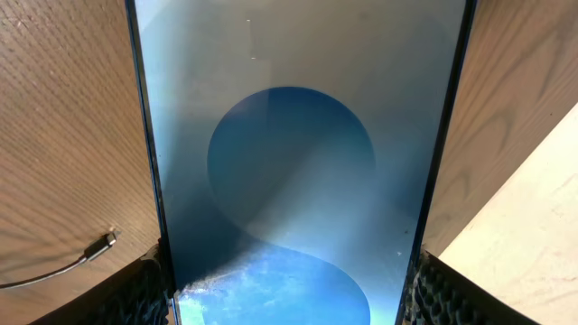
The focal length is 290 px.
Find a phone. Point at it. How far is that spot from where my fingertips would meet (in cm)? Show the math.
Where the fingertips would meet: at (288, 266), depth ≈ 9.5 cm
Phone: at (298, 89), depth ≈ 7.1 cm
Ahead = object depth - fingertip depth = 7.1 - 9.5 = -2.4 cm
Right of the fingertips ≈ 0.3 cm
Down from the fingertips ≈ -5.1 cm
Distance = √(ahead² + right² + down²) = √((-2.4)² + 0.3² + (-5.1)²) = 5.6 cm
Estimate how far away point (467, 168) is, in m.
0.365
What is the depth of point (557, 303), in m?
0.422
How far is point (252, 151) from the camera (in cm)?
7.7
